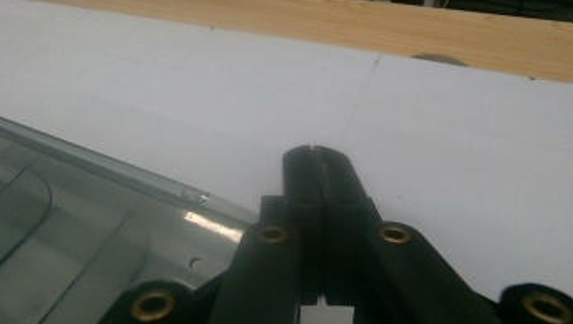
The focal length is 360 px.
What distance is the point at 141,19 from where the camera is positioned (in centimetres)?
28.2

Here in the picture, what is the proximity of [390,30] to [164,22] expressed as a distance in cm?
16.6

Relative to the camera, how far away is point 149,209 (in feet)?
0.54

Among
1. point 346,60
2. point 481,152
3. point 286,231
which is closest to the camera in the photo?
point 286,231

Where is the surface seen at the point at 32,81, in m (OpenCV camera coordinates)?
(-0.172, -0.055, 0.243)

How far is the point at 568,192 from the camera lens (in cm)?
14.6

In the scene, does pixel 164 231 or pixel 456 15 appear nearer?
pixel 164 231

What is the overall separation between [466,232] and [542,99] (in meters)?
0.09

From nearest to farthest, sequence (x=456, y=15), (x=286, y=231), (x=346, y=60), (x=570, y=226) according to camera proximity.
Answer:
(x=286, y=231) < (x=570, y=226) < (x=346, y=60) < (x=456, y=15)

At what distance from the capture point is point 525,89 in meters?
0.19

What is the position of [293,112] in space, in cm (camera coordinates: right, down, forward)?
(0.4, -2.6, 19.5)

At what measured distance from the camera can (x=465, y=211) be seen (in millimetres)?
146

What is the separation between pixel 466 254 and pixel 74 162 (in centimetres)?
18.9

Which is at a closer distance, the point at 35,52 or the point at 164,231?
the point at 164,231

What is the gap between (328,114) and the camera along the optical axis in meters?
0.19

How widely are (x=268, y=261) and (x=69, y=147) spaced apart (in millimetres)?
175

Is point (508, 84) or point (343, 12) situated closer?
point (508, 84)

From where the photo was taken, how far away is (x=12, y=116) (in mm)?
221

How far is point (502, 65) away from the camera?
0.21 meters

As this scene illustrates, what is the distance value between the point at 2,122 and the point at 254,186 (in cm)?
16.9

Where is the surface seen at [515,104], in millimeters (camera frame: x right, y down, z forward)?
(114, -29, 181)

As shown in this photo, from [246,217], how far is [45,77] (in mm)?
191

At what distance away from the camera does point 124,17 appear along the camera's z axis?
28.8 centimetres
